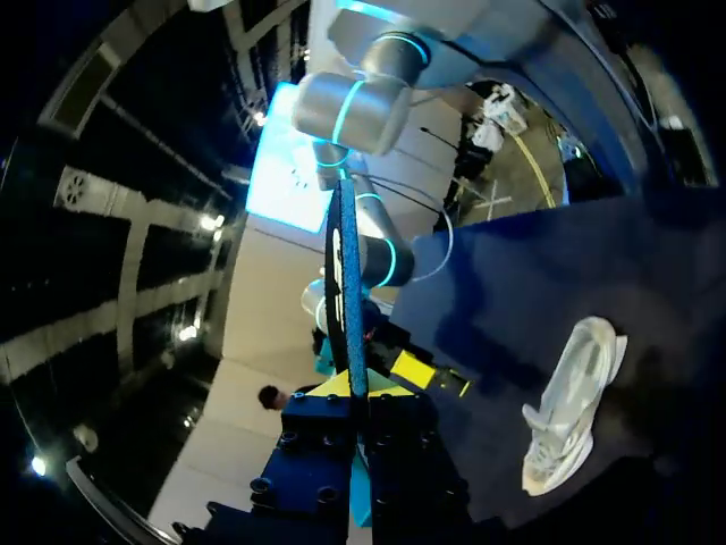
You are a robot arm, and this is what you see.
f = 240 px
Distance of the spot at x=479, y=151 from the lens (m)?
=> 1.88
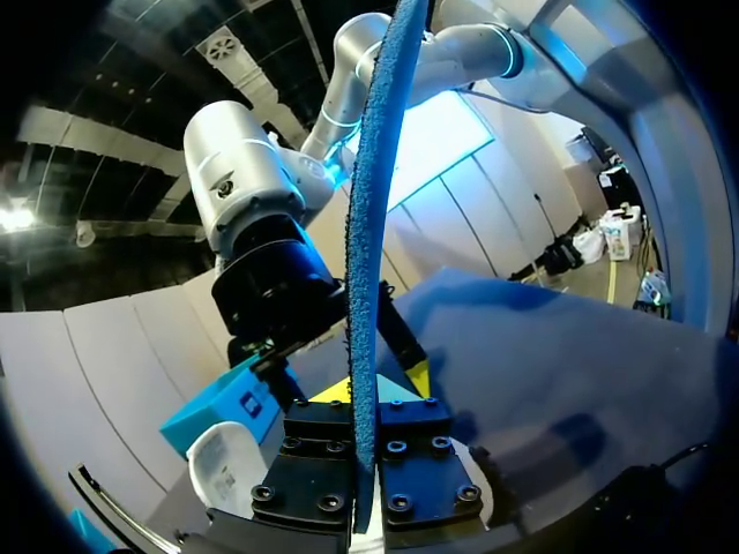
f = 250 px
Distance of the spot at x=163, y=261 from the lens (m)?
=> 4.06
